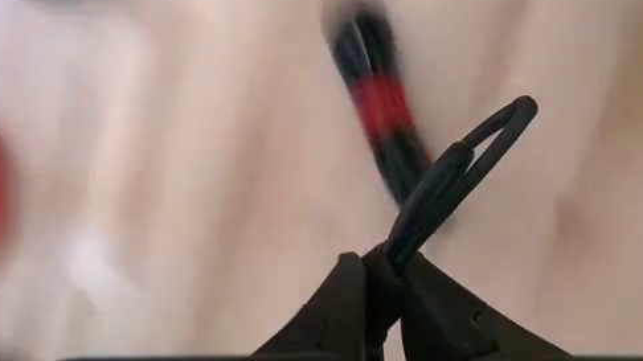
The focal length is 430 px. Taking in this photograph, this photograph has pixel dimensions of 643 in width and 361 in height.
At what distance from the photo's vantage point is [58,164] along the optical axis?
12.64 inches

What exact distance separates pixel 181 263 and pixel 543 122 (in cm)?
23.1

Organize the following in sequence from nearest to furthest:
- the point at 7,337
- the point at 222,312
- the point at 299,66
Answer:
the point at 299,66 → the point at 222,312 → the point at 7,337

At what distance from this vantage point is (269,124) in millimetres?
258

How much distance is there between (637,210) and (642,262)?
2.4cm

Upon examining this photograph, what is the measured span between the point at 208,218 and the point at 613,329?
232 mm

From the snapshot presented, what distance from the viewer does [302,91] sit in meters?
0.25

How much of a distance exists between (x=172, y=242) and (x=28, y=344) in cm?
16.6

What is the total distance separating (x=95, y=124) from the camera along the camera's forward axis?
0.31m

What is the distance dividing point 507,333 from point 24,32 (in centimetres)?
38.8

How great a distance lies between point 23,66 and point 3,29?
34 mm

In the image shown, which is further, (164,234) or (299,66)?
(164,234)

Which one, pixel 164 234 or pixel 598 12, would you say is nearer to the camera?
pixel 598 12

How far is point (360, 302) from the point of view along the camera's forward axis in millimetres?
76

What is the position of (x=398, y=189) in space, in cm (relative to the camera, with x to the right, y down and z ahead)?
(3.8, 0.5, 20.9)

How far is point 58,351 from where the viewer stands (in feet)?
1.07

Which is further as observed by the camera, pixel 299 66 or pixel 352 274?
pixel 299 66

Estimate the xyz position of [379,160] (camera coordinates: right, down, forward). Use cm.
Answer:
(2.9, -1.0, 21.2)

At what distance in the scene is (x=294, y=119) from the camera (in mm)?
252

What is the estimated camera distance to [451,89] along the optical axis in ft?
0.72

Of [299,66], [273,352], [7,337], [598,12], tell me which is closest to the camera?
[273,352]

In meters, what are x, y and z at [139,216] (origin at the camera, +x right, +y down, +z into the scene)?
(-0.123, 0.025, 0.296)

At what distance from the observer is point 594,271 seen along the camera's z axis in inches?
7.72
